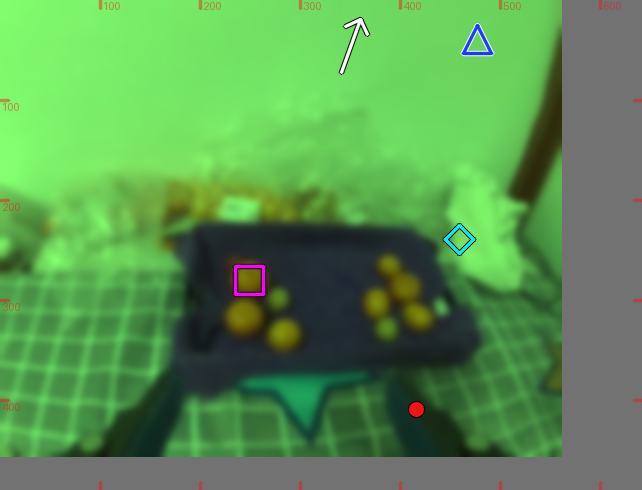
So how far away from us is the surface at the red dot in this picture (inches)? Approx. 3.1 in.
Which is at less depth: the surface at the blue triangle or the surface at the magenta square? The surface at the magenta square.
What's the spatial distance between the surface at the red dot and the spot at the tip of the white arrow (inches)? Approx. 21.5 in.
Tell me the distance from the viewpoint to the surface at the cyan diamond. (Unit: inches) Approx. 18.9 in.
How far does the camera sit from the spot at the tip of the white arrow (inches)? Approx. 17.6 in.
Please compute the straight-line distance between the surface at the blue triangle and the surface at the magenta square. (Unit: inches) Approx. 23.2 in.
